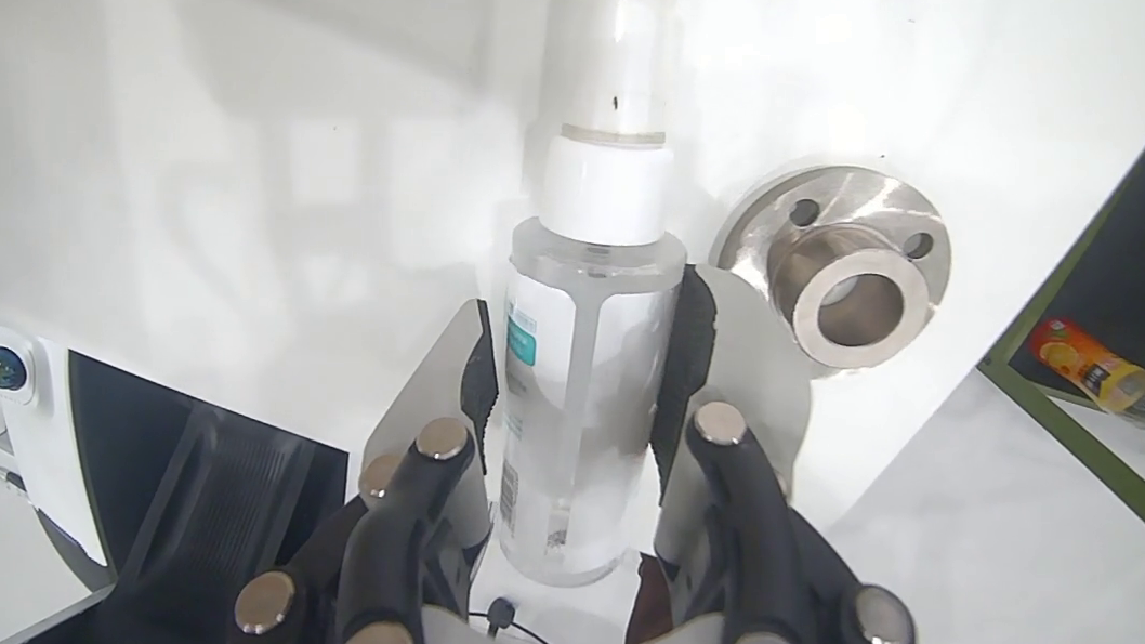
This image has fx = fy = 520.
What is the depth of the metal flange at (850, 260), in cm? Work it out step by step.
Physical span ≈ 5.0 cm
Endpoints: (773, 183), (920, 330)
Span in pixels = √((920 − 773)² + (330 − 183)²) = 208 px
Depth = focal length × physical span ÷ span in pixels = 520 × 5.0 ÷ 208 = 12.5 cm
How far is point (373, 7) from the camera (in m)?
0.12
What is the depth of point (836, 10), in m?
0.11
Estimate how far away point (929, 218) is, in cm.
12.0
